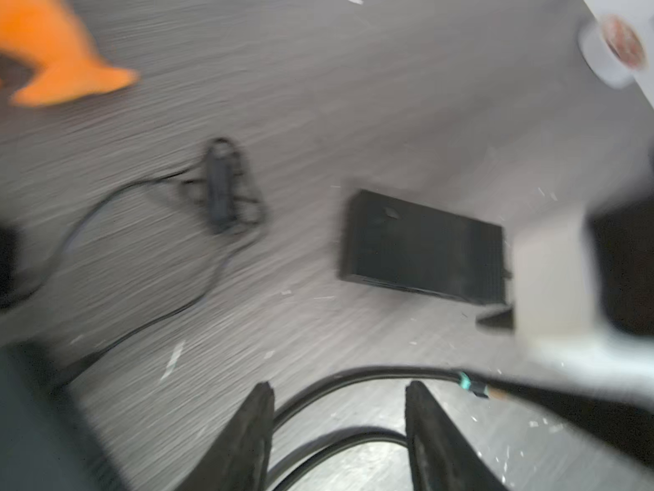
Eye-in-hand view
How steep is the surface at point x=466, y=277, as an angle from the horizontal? about 1 deg
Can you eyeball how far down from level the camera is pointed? about 71 deg
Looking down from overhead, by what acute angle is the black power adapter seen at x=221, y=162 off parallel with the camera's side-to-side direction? about 79 deg
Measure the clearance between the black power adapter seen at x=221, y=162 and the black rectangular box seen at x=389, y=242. about 8.0 centimeters
